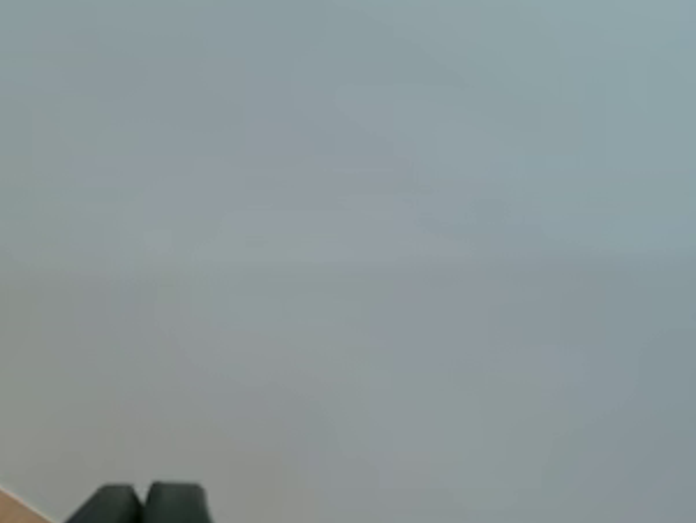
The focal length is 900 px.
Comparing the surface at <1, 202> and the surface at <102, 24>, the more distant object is the surface at <1, 202>.
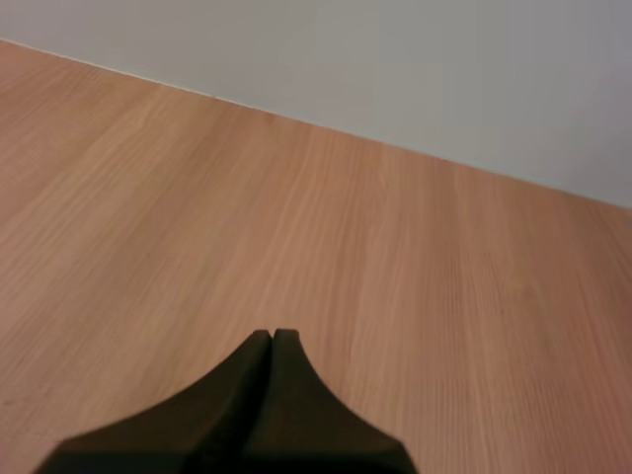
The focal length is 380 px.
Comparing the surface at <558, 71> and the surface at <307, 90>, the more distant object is the surface at <307, 90>.
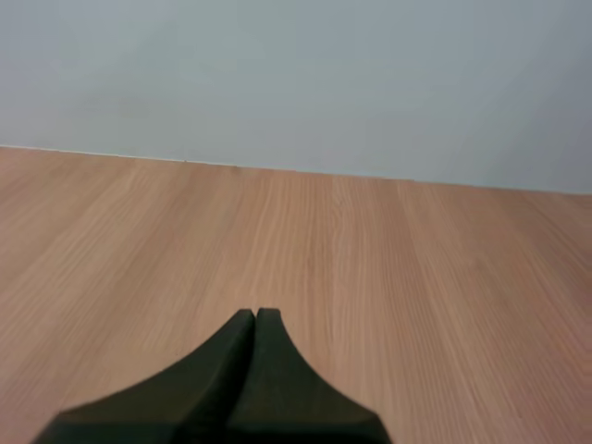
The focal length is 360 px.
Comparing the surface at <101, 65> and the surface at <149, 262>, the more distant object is the surface at <101, 65>.
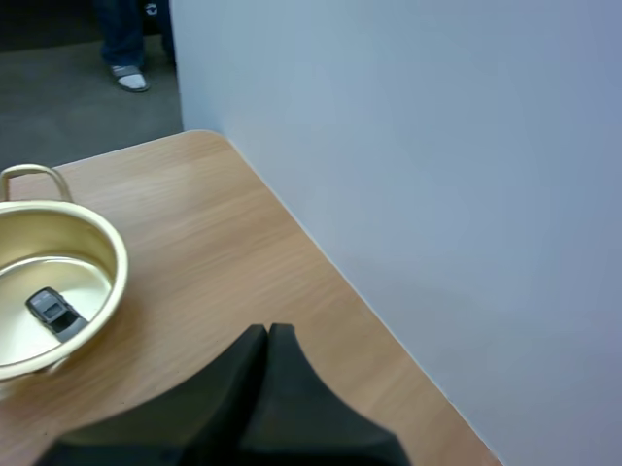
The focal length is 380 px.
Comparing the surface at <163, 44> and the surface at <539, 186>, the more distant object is the surface at <163, 44>.
